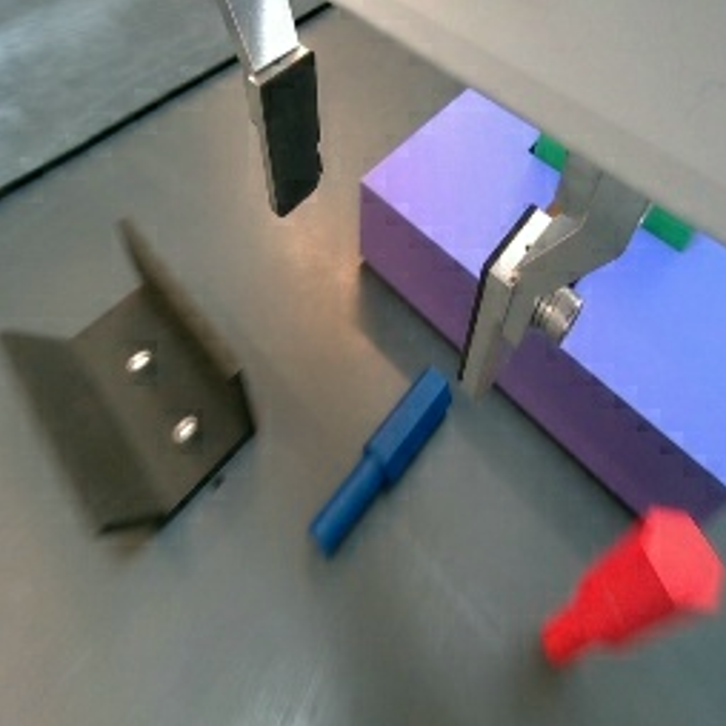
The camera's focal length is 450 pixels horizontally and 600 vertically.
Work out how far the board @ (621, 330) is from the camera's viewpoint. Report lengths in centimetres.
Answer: 23.4 cm
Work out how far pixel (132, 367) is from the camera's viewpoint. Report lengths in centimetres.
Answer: 26.4 cm
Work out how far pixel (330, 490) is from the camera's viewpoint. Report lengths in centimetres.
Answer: 24.7 cm
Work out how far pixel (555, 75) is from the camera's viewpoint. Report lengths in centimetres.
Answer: 6.3 cm
